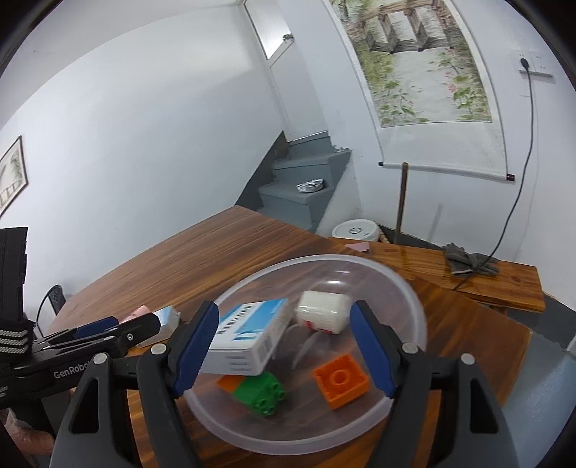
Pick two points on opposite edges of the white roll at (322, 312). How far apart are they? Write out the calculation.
True size ≈ 3.6 cm
Edge pixels: (319, 331), (327, 292)
Size in pixels = √((327 − 319)² + (331 − 292)²) = 40 px
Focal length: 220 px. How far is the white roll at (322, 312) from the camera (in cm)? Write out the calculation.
Distance from the camera = focal length × true size / size in pixels = 220 × 3.6 / 40 = 19.8 cm
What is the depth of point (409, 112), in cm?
78.8
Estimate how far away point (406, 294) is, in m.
0.17
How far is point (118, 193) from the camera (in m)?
1.52
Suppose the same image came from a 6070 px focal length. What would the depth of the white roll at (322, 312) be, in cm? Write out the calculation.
Distance from the camera = focal length × true size / size in pixels = 6070 × 3.6 / 40 = 546.3 cm
